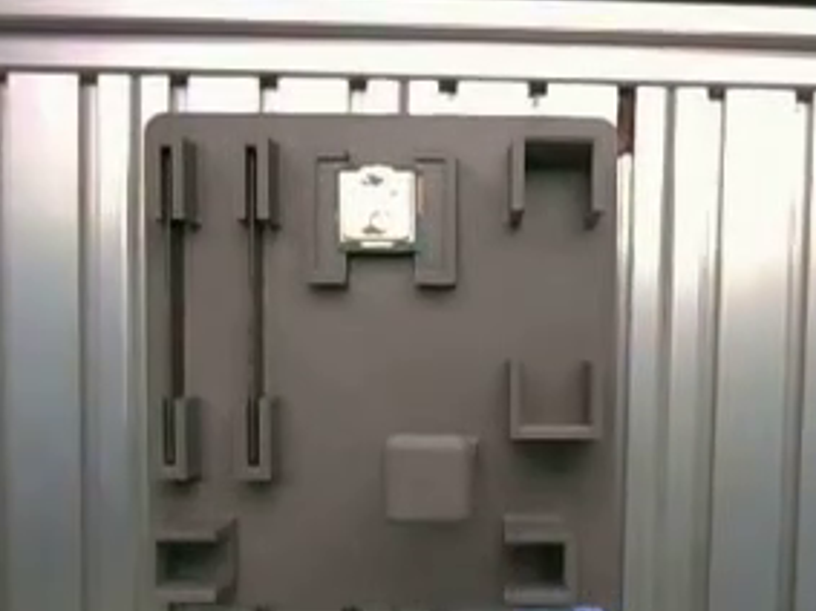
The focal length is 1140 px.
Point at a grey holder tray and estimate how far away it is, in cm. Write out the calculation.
Pixel: (382, 292)
Opposite edges: (383, 119), (383, 606)
Size in the image = 606 - 119 = 487 px
Actual size ≈ 21.5 cm
Distance from the camera = focal length × actual size / size in the image = 1140 × 21.5 / 487 = 50.3 cm
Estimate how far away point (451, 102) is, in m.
0.51
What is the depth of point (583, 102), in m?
0.51
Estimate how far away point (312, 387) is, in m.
0.51
